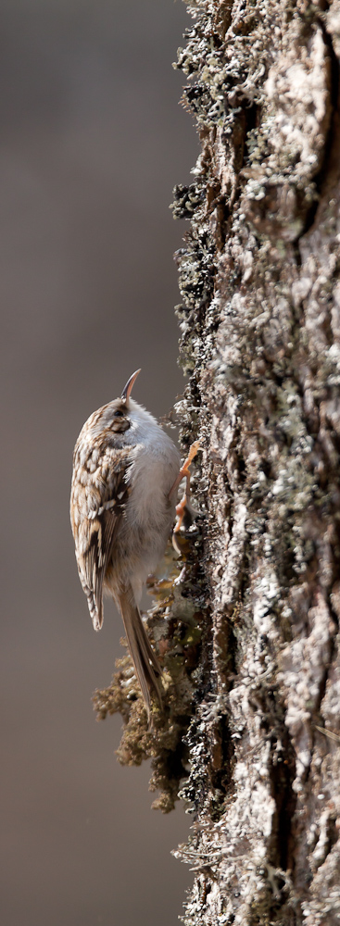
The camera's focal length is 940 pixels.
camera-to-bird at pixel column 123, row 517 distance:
0.33 m.
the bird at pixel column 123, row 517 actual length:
0.12 m.
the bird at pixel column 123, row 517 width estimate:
0.04 m.
